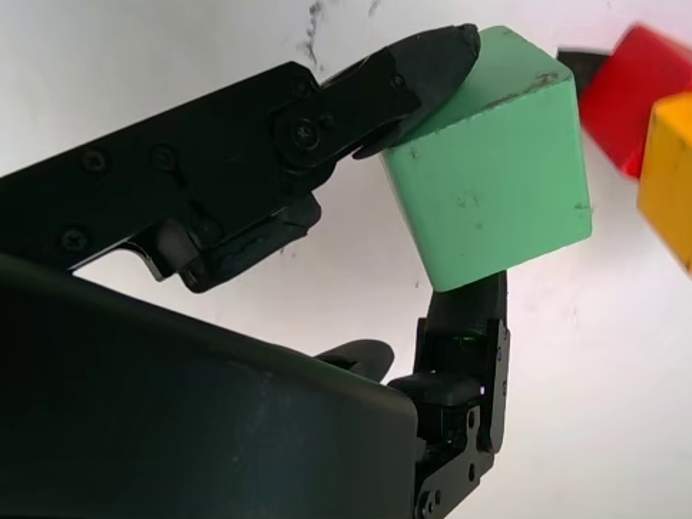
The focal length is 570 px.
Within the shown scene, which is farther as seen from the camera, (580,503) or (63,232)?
(580,503)

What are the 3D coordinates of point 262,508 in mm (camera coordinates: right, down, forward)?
(-10, 30, 69)

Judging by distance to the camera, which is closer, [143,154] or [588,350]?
[143,154]

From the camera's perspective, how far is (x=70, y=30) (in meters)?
0.213

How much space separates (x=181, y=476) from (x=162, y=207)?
36mm

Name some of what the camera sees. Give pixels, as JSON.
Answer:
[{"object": "green block", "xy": [490, 161]}]

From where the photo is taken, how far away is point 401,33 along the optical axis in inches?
8.87

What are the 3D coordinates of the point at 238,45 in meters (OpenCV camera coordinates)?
(-0.042, -0.084, 0.222)

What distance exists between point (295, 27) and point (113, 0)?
0.218 feet

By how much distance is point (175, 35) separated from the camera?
0.217 metres

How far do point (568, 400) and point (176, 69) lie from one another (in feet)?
1.258

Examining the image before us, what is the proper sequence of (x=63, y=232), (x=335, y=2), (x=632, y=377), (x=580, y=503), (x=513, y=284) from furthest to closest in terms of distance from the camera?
1. (x=580, y=503)
2. (x=632, y=377)
3. (x=513, y=284)
4. (x=335, y=2)
5. (x=63, y=232)

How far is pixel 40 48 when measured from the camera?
21.7 cm

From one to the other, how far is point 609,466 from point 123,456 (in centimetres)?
59.9

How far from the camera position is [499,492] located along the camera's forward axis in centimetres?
55.6

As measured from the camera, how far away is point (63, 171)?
0.237ft

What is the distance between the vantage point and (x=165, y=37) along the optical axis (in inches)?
8.58

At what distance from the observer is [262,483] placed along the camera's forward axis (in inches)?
2.71
